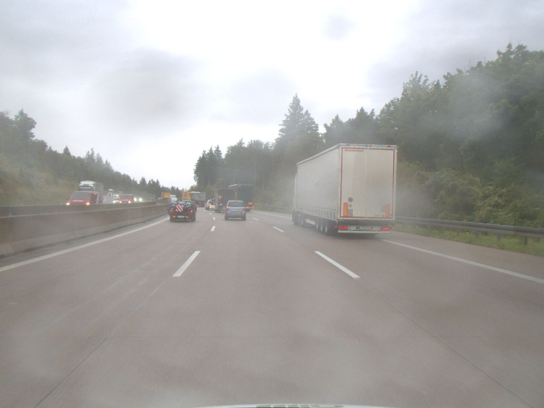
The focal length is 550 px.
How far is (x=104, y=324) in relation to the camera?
6997 millimetres

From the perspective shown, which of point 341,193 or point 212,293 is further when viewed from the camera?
point 341,193

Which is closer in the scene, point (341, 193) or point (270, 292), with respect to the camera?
point (270, 292)

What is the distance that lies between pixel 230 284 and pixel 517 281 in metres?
5.83

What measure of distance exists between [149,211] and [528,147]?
3124 centimetres

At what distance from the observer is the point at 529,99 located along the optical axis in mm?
43812

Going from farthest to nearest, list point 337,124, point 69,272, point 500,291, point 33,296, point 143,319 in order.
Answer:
1. point 337,124
2. point 69,272
3. point 500,291
4. point 33,296
5. point 143,319

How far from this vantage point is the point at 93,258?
14.8m

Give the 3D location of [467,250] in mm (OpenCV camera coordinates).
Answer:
(6579, 1490, 18472)

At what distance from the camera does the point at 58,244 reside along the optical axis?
62.7 ft

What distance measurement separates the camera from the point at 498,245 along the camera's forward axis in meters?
20.0

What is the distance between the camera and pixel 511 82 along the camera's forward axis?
150 ft

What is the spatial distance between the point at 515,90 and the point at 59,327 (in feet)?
157

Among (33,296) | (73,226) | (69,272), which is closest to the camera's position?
(33,296)

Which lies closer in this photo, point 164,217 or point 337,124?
point 337,124

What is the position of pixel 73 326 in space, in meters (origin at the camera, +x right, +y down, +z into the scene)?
(-2.47, 1.46, 6.85)

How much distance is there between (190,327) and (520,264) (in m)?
10.7

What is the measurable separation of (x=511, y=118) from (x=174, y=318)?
158ft

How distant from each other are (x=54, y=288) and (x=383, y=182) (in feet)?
52.1

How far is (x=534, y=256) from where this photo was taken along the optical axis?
1668 cm

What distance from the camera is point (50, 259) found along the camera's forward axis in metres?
14.9

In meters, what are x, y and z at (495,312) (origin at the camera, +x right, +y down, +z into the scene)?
(3.18, 1.48, 7.83)

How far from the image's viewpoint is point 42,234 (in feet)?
59.0
